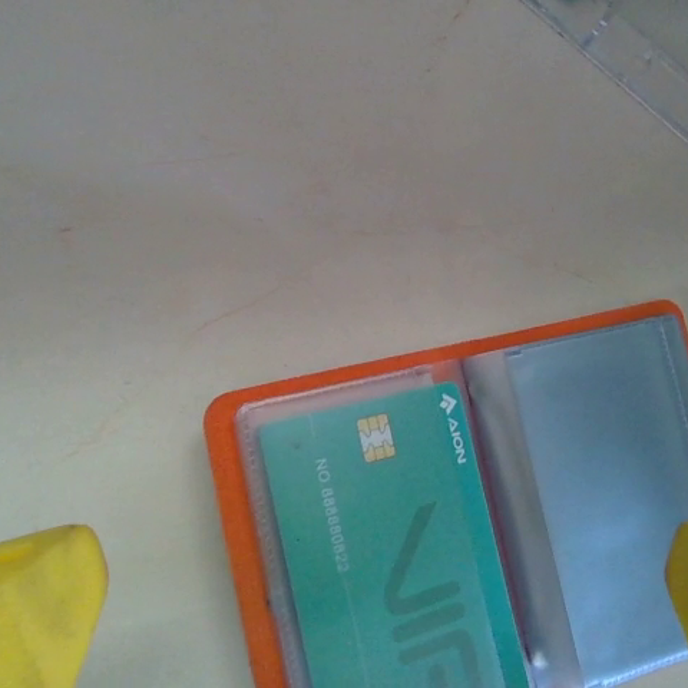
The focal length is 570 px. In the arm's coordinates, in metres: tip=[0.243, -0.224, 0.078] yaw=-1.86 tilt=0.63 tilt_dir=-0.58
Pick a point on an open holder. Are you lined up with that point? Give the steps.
Open holder: at (589, 489)
Spot straight below the gripper: (347, 514)
Error right in the picture ≈ 0.070 m
Error up in the picture ≈ 0.003 m
Picture right, in the arm's axes = (cos(yaw), sin(yaw)) = (cos(-1.86), sin(-1.86)) = (-0.285, -0.958)
Picture up, in the arm's axes = (-sin(yaw), cos(yaw)) = (0.958, -0.285)
Move = error right × picture right + error up × picture up = 0.070 × (-0.285, -0.958) + 0.003 × (0.958, -0.285) = (-0.017, -0.068) m
Goal = tip + move = (0.243, -0.224) + (-0.017, -0.068) = (0.226, -0.292) m
Distance to move = √((-0.017)² + (-0.068)²) = 0.070 m
Lined up (within 0.02 m)? 0.070 ≥ 0.02, so no
